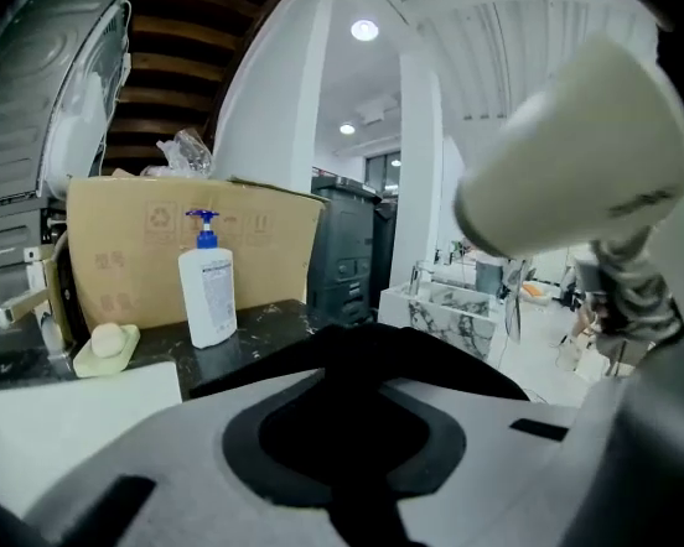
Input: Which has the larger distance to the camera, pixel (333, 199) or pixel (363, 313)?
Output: pixel (363, 313)
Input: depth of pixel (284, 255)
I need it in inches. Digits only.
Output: 17.0
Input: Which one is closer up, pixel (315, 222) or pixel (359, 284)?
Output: pixel (315, 222)
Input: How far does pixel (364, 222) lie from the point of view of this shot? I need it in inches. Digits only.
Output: 45.3
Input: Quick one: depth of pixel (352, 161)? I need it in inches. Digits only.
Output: 210.8
